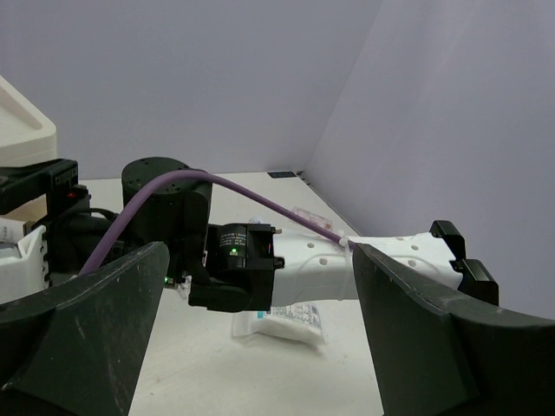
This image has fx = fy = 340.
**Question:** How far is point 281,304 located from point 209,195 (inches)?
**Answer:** Around 5.0 inches, point to point.

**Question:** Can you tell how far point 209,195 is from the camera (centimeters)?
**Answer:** I'd estimate 28.2 centimeters.

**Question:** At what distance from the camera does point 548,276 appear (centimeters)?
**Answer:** Maybe 70.7 centimeters.

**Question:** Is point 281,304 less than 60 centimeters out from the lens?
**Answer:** Yes

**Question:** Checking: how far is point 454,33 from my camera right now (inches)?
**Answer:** 31.1 inches from the camera.

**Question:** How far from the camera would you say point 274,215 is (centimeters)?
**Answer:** Close to 91.1 centimeters.

